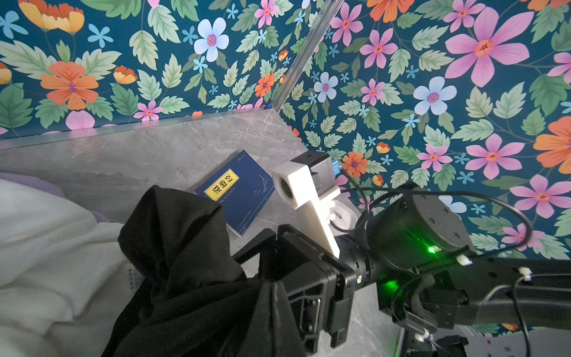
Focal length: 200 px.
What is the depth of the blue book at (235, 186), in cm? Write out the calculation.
Actual size ≈ 12.9 cm
Endpoints: (218, 169), (259, 211)
Apparent size = √((259 - 218)² + (211 - 169)²) = 59 px
Distance from the camera = focal length · actual size / apparent size = 200 · 12.9 / 59 = 43.7 cm
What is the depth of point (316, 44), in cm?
63.9
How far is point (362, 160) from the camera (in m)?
0.68
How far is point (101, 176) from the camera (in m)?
0.35
